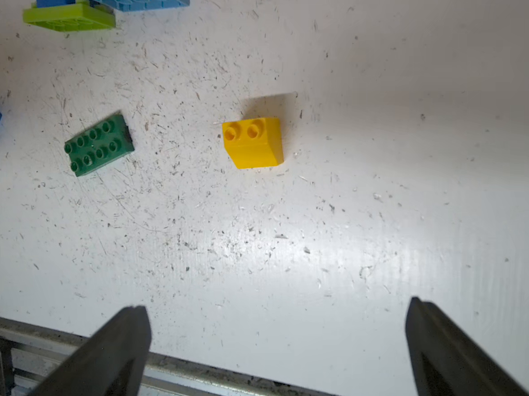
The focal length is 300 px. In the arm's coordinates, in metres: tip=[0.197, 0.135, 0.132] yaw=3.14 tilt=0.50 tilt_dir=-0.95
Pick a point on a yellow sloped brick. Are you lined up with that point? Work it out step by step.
Yellow sloped brick: pixel (253, 143)
Going straight down, the gripper lands at: (327, 217)
Gap right in the picture ≈ -0.045 m
Gap up in the picture ≈ 0.050 m
Picture right, in the arm's axes = (cos(yaw), sin(yaw)) = (cos(3.14), sin(3.14)) = (-1.000, 0.002)
Picture up, in the arm's axes = (-sin(yaw), cos(yaw)) = (-0.002, -1.000)
Move = gap right × picture right + gap up × picture up = -0.045 × (-1.000, 0.002) + 0.050 × (-0.002, -1.000) = (0.045, -0.050) m
Target = tip + move = (0.197, 0.135) + (0.045, -0.050) = (0.242, 0.085) m
Length of the move = √(0.045² + (-0.050)²) = 0.067 m
Lined up (within 0.02 m)? 0.067 ≥ 0.02, so no
